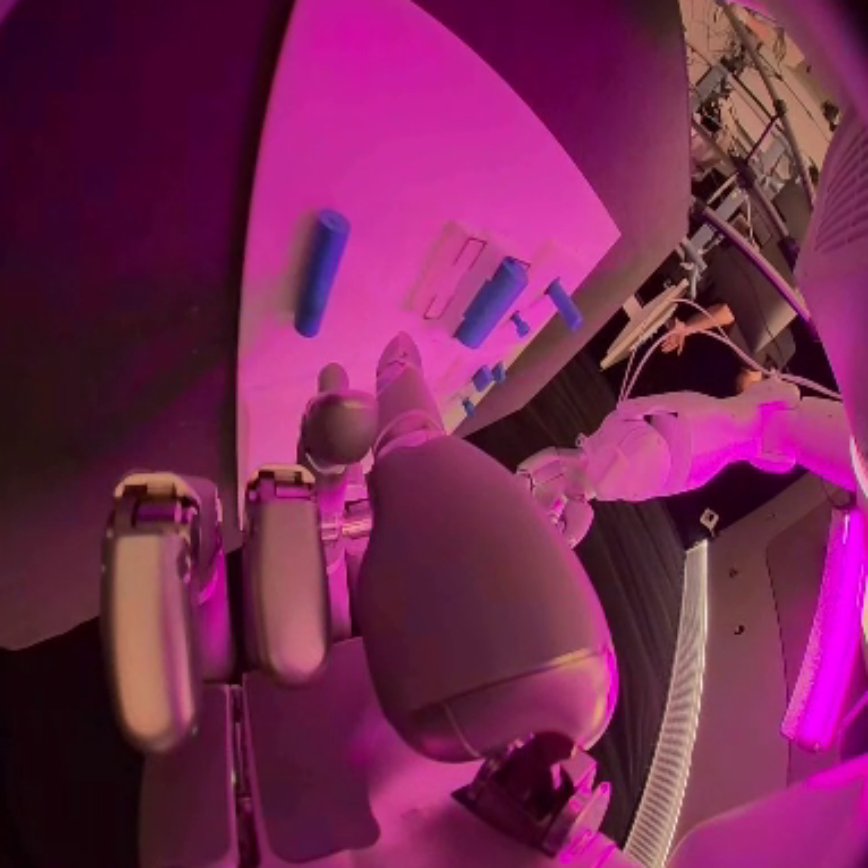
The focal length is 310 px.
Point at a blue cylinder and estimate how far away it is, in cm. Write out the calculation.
Location: (322, 268)
Edge pixels: (302, 333), (336, 211)
Apparent size = sqrt((336 - 302)^2 + (333 - 211)^2) = 127 px
Real size ≈ 4.8 cm
Distance = focal length * real size / apparent size = 310 * 4.8 / 127 = 11.7 cm
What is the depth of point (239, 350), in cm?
14.0
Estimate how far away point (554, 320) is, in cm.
40.0
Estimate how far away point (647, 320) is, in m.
1.239
